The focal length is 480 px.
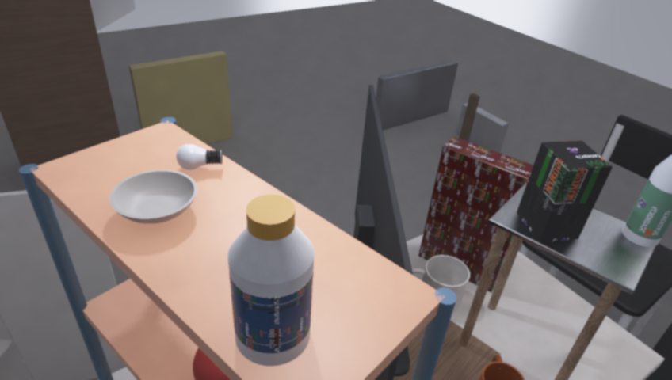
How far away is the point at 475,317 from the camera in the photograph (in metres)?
0.877

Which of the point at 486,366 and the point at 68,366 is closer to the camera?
the point at 486,366

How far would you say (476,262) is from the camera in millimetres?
1033

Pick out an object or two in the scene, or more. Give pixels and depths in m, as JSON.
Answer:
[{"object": "bottle", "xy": [271, 283], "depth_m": 0.297}, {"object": "box", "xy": [562, 190], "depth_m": 0.662}, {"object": "bulb", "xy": [197, 157], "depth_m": 0.525}]

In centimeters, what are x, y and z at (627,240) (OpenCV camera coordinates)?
(44.3, 7.7, 73.5)

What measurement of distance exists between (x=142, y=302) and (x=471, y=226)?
2.120ft

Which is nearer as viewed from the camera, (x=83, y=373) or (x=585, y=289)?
(x=83, y=373)

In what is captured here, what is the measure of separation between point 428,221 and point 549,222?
381mm

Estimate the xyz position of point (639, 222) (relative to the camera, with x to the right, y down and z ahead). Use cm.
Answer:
(45.0, 4.9, 71.5)

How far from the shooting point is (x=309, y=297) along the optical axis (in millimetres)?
330

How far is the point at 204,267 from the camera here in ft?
1.379

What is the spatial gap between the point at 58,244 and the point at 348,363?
413mm

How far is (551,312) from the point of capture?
3.326 ft

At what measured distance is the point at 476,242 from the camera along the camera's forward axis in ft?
3.313

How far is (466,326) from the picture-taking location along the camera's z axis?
0.898 metres

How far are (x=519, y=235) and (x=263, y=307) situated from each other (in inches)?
21.00

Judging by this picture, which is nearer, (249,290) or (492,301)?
(249,290)

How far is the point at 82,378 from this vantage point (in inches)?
65.75
